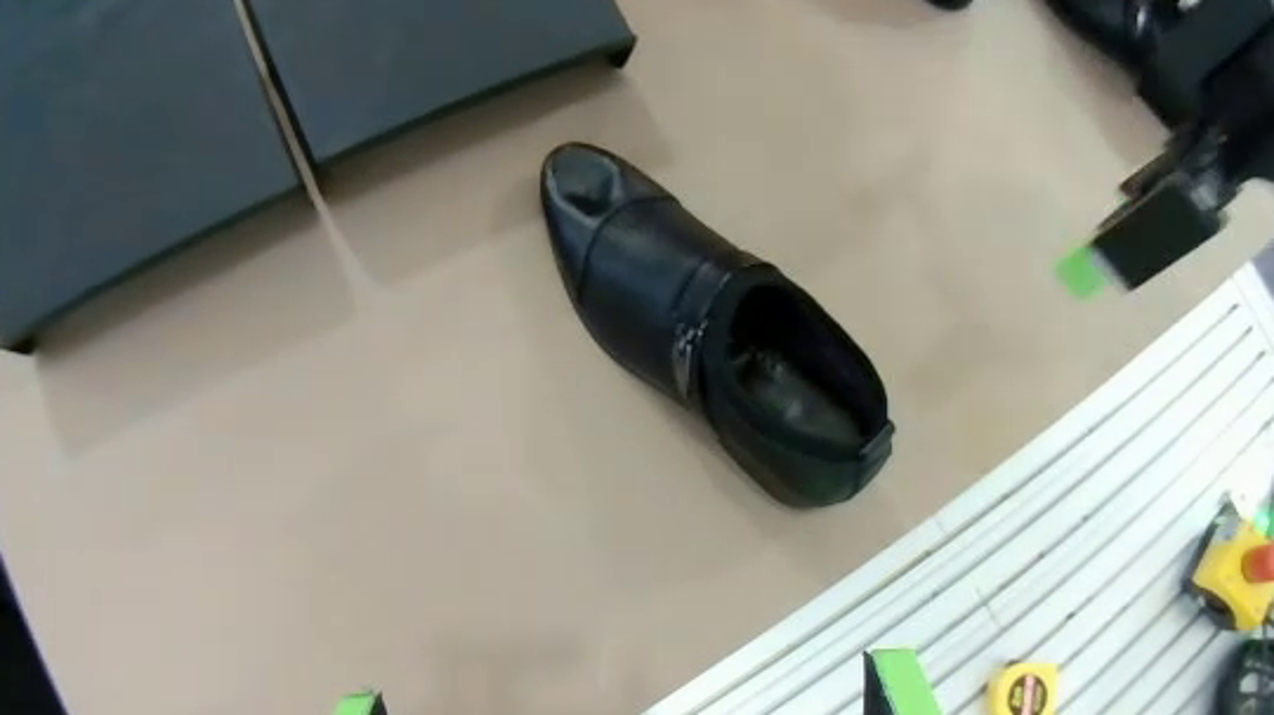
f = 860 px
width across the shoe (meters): 0.096
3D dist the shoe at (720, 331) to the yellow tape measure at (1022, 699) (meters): 0.423
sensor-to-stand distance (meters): 0.467
